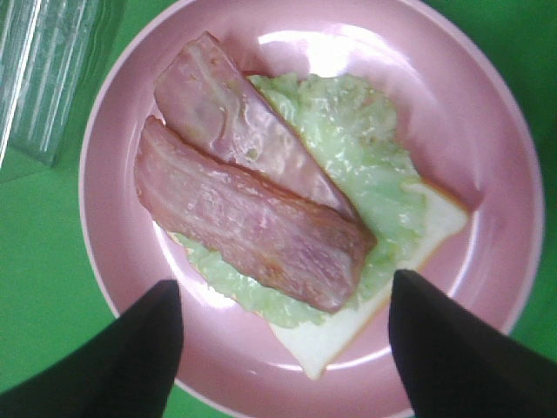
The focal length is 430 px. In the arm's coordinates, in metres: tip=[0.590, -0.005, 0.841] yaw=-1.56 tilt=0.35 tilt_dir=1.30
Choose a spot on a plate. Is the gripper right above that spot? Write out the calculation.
Plate: pixel (463, 130)
Going straight down, the gripper lands at: (329, 226)
Error right in the picture: about 0.048 m
Error up in the picture: about 0.040 m
Picture right, in the arm's axes = (cos(yaw), sin(yaw)) = (cos(-1.56), sin(-1.56)) = (0.011, -1.000)
Picture up, in the arm's axes = (-sin(yaw), cos(yaw)) = (1.000, 0.011)
Move = error right * picture right + error up * picture up = 0.048 * (0.011, -1.000) + 0.040 * (1.000, 0.011) = (0.041, -0.048) m
Target = tip + move = (0.590, -0.005) + (0.041, -0.048) = (0.631, -0.053) m
Distance to move = sqrt(0.041^2 + (-0.048)^2) = 0.063 m
Lined up (within 0.02 m)? 0.063 >= 0.02, so no
